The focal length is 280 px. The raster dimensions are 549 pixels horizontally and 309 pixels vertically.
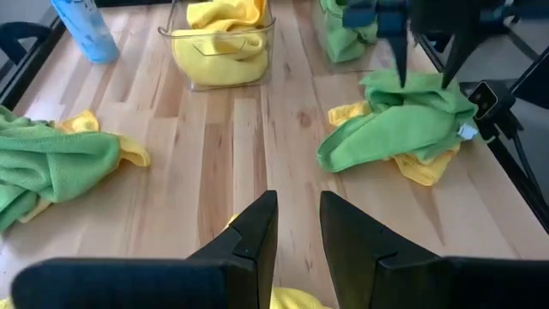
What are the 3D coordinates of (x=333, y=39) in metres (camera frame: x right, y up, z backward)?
(0.099, 0.205, -0.482)

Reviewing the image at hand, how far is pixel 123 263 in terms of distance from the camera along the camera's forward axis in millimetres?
35

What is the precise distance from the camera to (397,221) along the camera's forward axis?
0.33 meters

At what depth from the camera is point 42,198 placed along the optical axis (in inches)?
13.10

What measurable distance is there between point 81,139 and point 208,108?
18.1 centimetres

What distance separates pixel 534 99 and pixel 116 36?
2.02 metres

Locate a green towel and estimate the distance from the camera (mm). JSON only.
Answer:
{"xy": [399, 124], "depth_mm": 335}

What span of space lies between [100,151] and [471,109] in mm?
439

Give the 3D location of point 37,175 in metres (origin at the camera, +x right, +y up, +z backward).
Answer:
(-0.274, -0.021, -0.315)

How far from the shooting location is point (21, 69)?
0.49 metres

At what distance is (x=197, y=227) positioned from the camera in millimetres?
330

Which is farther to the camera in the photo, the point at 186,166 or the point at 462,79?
the point at 462,79

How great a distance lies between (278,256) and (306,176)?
0.11m

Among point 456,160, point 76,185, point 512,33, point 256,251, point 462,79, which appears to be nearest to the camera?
point 256,251

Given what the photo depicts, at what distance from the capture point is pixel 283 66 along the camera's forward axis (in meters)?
0.51

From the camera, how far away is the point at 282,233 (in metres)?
0.32

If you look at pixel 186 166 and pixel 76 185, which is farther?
pixel 186 166

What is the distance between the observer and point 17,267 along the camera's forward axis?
0.31 meters

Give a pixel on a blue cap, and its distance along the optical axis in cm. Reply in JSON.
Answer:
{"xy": [86, 31], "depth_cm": 46.9}
